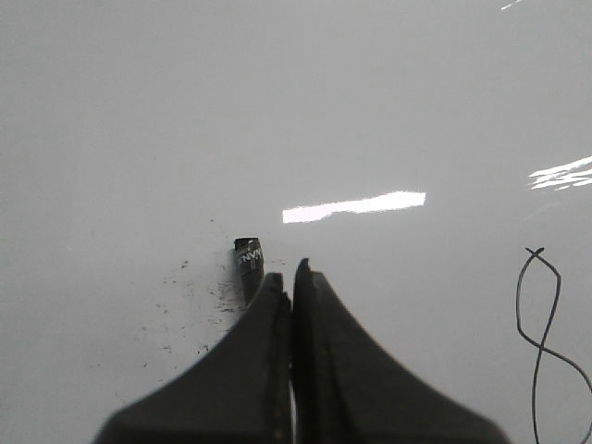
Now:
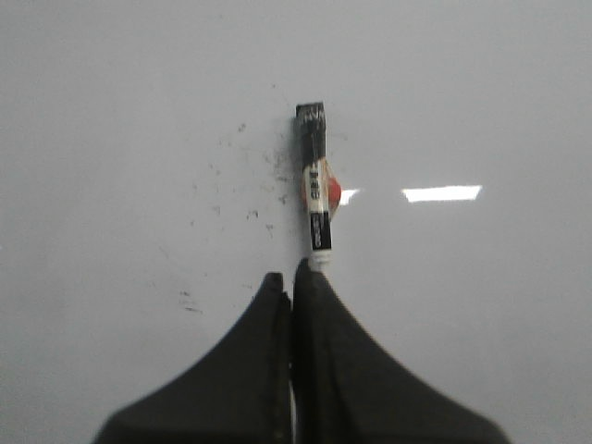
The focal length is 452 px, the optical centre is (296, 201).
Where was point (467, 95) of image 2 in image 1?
[389, 211]
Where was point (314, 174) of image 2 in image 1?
hidden
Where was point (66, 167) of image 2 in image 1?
[11, 326]
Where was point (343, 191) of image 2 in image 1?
hidden
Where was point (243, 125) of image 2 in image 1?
[186, 262]
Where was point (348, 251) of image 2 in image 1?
hidden
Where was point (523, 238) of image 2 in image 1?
[451, 336]
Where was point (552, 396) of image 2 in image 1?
out of view
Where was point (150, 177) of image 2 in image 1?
[98, 325]
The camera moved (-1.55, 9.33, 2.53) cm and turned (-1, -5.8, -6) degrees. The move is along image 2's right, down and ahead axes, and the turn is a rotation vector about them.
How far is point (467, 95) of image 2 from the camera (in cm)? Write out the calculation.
Match in image 1: (389, 211)
Lens distortion: small
Without the rotation = (389, 211) rotated by (1, 5.8, 6) degrees = (437, 216)
Shift in y = 216 - 95 = 121 px
Pixels from centre = 216 - 201 = 15 px
Depth = (focal length * move down - pixels from centre * move ahead) / shift = (452 * 9.33 - 15 * 2.53) / 121 = (4217.16 - 37.95) / 121 = 4179.21 / 121 = 34.5 cm
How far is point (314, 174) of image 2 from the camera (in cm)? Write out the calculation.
Match in image 1: hidden, so can't triangulate
Depth by eye: about 32.0 cm
